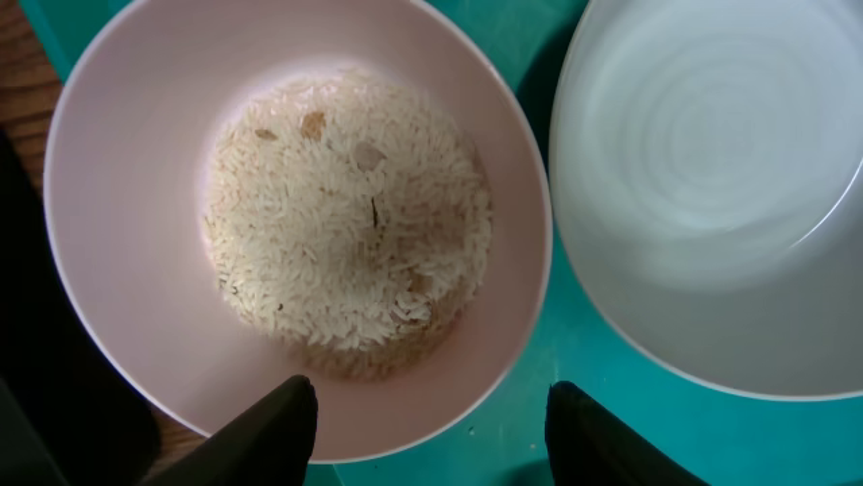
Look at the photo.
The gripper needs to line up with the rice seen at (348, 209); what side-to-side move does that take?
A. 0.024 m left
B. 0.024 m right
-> A
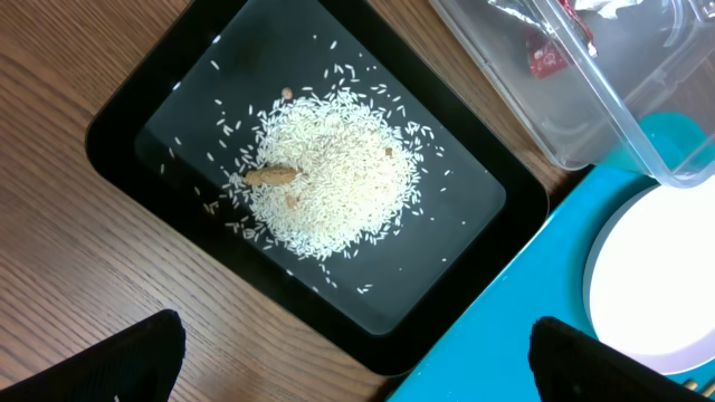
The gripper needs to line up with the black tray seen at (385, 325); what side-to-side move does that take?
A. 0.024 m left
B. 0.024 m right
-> B
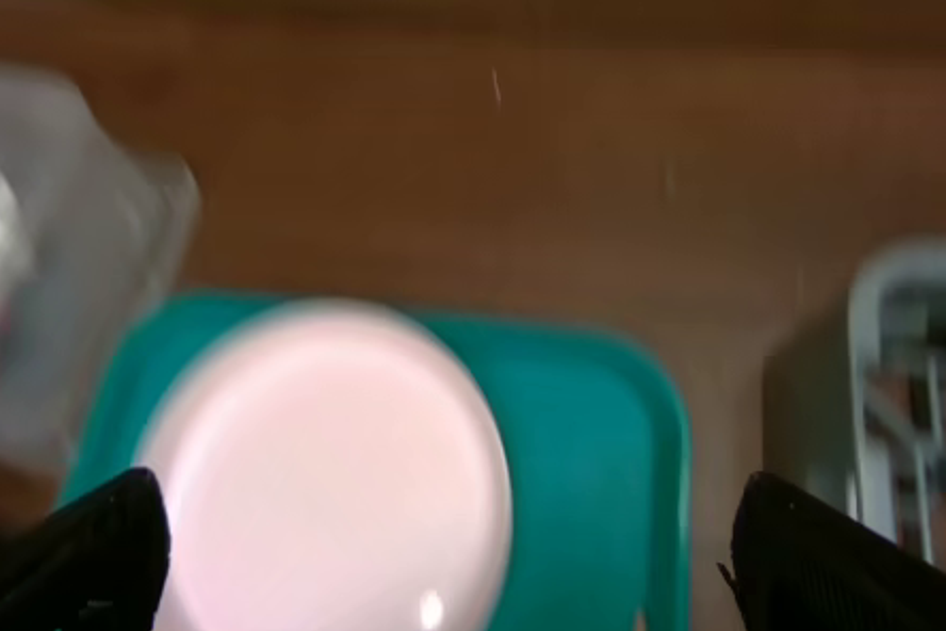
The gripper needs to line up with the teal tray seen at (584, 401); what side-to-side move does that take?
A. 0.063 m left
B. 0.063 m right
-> B
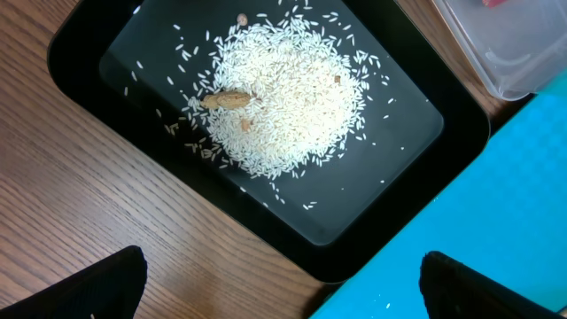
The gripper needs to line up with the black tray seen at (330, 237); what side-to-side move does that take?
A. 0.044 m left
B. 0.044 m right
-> B
